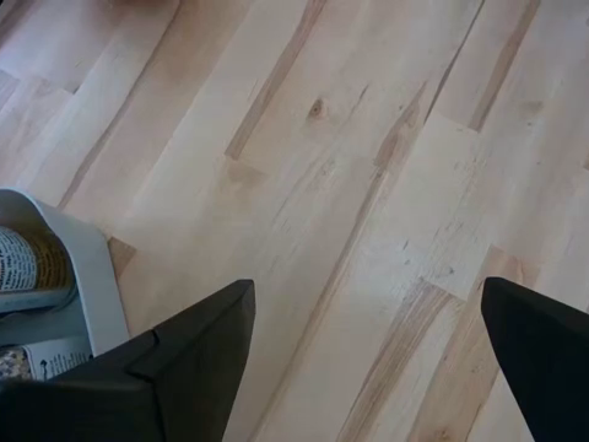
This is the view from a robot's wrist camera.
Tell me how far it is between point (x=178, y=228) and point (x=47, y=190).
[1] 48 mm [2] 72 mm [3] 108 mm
3
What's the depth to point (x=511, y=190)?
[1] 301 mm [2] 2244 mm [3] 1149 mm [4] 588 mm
1
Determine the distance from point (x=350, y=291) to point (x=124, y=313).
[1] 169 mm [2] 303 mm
1
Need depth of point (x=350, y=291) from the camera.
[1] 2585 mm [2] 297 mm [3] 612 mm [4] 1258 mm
2
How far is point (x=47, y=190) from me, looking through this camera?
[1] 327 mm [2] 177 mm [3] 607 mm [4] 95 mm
1
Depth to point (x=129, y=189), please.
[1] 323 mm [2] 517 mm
1
